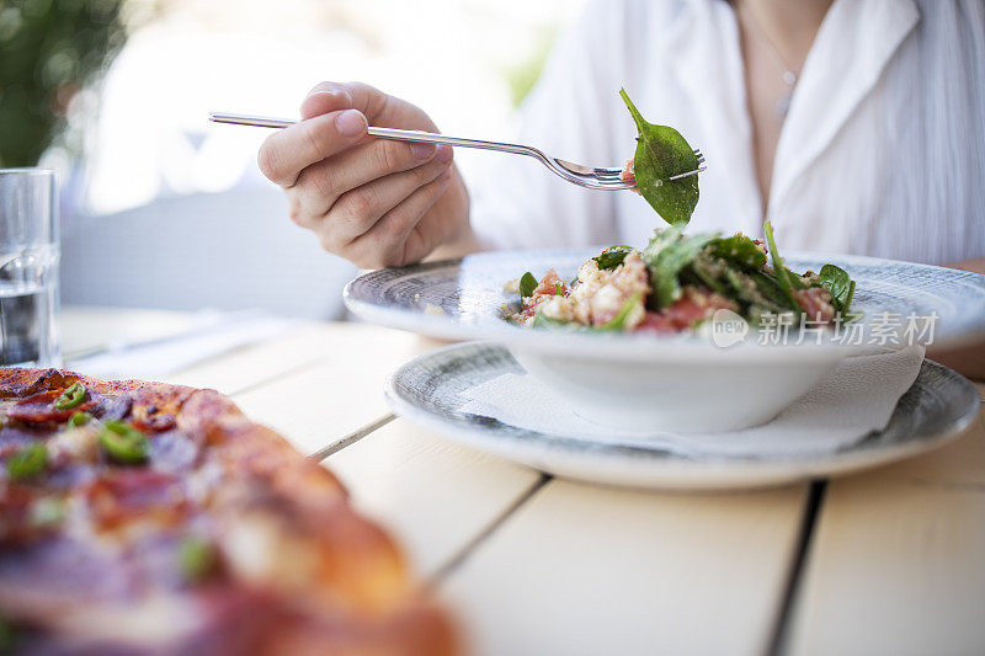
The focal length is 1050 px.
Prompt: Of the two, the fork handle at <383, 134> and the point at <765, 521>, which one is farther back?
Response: The more distant is the fork handle at <383, 134>.

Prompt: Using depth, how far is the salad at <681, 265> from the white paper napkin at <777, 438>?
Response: Approximately 2.7in.

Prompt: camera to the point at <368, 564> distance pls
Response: It's about 9.7in away.

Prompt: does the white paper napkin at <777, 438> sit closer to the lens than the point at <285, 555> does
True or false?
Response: false

